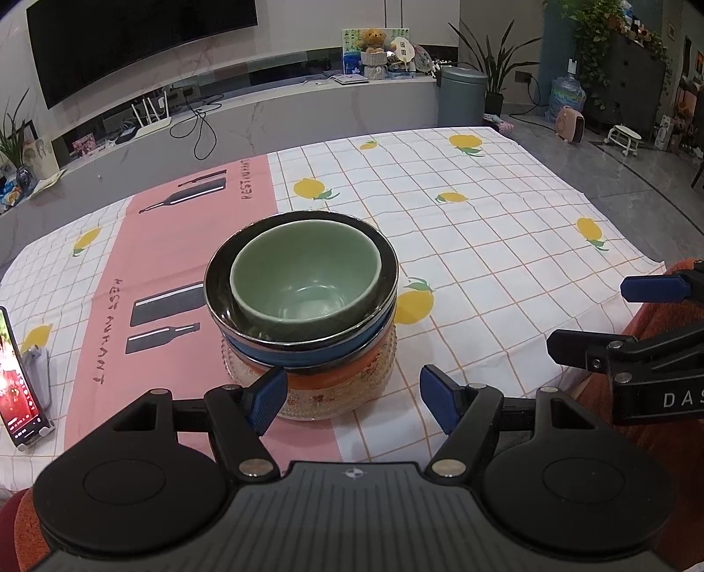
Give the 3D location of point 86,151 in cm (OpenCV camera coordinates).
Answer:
(-148.1, -79.6, 124.3)

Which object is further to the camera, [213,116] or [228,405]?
[213,116]

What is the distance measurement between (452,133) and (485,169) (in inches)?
6.47

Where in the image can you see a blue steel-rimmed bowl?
(308, 348)

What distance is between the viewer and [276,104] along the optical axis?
4.281 feet

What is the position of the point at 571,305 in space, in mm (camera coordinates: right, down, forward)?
(244, 12, 309)

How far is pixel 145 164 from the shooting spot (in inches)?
49.67

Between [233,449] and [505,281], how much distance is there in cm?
33.7

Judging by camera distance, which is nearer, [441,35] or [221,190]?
[221,190]

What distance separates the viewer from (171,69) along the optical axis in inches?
45.99

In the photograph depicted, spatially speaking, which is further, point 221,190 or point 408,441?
point 221,190

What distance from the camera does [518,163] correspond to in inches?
20.88

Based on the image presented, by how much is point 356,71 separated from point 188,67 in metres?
0.882

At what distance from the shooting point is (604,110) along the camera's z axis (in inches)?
65.04

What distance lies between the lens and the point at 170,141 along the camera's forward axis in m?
1.237

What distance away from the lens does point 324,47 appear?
1347 mm

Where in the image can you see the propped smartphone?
[18, 374]

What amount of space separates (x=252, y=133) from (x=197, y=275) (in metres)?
1.271

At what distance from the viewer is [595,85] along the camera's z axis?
1.558 metres
